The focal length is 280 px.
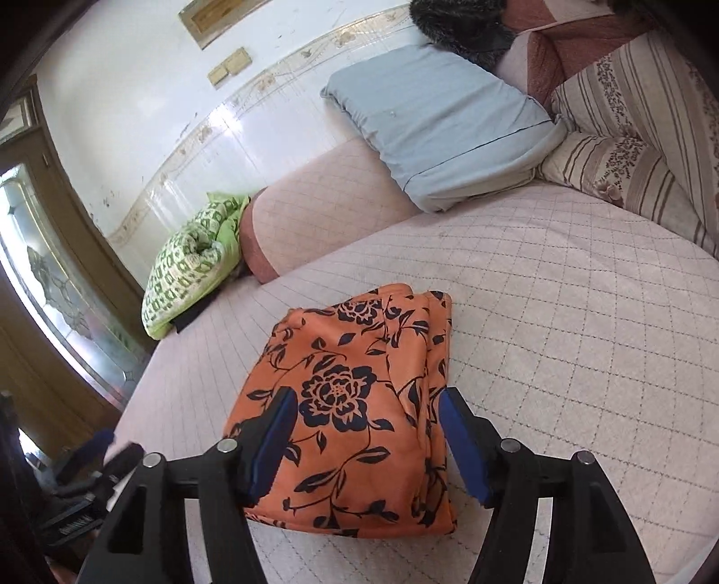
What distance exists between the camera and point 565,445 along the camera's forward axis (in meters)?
0.15

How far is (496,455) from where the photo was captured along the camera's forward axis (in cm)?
7.1

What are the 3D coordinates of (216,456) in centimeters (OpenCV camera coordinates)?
(-4.4, 4.4, 6.8)

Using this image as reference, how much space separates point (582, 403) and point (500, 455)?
16.7 centimetres

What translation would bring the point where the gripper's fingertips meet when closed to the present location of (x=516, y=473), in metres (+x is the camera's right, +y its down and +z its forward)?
(0.043, 0.009, -0.069)

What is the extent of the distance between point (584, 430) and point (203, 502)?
0.24 meters

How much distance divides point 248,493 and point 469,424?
7.6cm

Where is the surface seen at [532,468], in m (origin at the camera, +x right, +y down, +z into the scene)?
(0.051, 0.046, 0.060)

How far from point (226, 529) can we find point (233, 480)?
0.02 meters

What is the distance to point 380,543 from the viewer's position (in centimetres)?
16.2

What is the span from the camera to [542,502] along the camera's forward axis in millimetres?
125

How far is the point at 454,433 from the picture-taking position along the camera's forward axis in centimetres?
9.4

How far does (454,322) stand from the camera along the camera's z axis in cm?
30.0

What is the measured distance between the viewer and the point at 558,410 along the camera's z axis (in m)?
0.17

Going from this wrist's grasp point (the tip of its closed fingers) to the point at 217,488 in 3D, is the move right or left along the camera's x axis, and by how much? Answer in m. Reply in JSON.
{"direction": "left", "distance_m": 0.039}

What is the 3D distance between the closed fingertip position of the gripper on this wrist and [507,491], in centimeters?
8.5

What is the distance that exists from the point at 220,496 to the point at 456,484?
18.3cm

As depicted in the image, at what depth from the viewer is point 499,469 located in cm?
6.6

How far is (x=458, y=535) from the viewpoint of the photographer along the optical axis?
0.467ft

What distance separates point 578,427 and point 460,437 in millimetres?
153

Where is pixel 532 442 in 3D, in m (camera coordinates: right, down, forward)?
(0.133, 0.099, 0.166)
